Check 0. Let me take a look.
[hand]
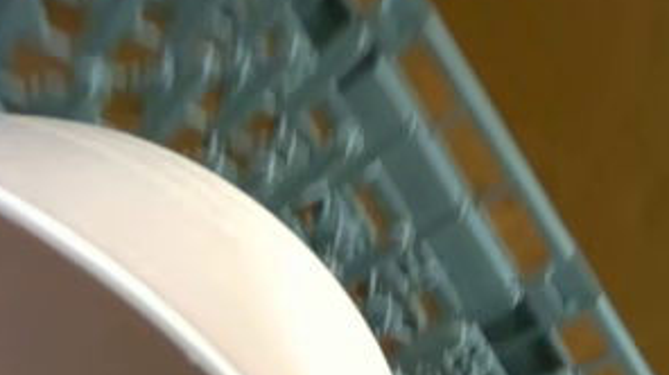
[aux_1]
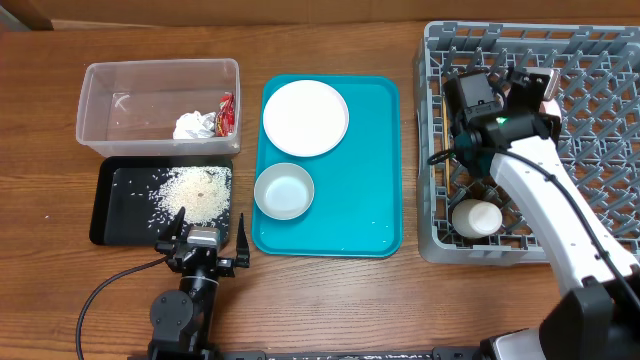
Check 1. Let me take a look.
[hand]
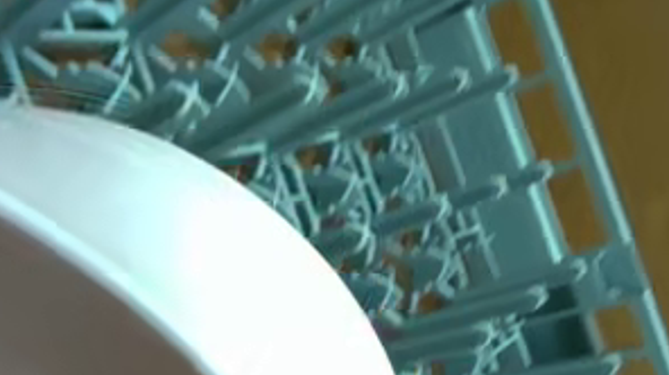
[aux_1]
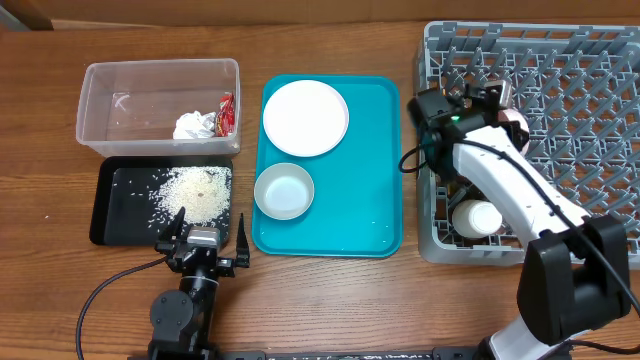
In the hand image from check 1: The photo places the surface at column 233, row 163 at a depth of 31.9 centimetres.
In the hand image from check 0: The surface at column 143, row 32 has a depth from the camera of 39.6 centimetres.
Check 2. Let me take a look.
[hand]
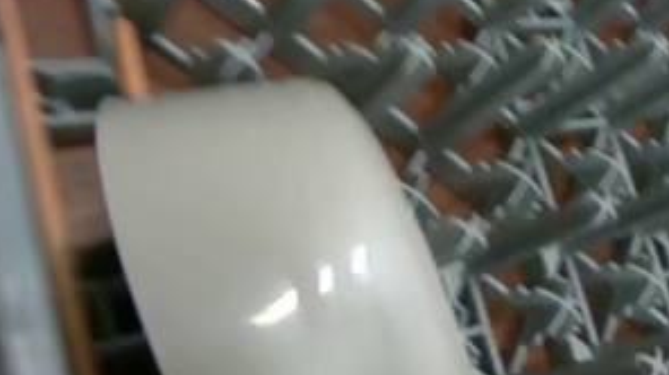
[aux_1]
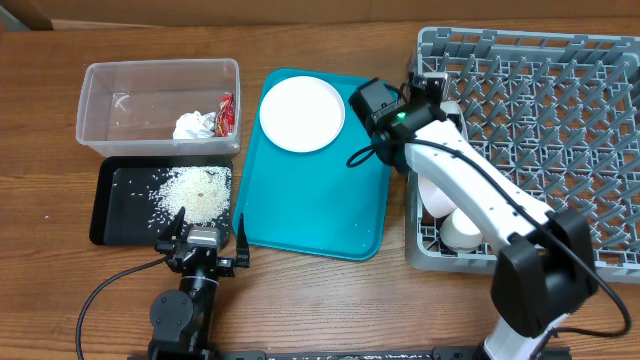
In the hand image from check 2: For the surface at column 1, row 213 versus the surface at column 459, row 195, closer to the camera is the surface at column 1, row 213.
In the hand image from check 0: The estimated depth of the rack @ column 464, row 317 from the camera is 42.6 centimetres.
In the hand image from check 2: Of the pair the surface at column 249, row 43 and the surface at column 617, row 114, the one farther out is the surface at column 617, row 114.
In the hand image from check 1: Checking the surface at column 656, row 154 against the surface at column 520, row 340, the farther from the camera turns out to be the surface at column 656, row 154.
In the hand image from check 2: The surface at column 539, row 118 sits 33.7 centimetres from the camera.
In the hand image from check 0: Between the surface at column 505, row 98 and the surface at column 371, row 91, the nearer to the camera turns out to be the surface at column 371, row 91.
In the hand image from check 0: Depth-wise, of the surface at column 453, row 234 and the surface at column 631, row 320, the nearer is the surface at column 453, row 234.
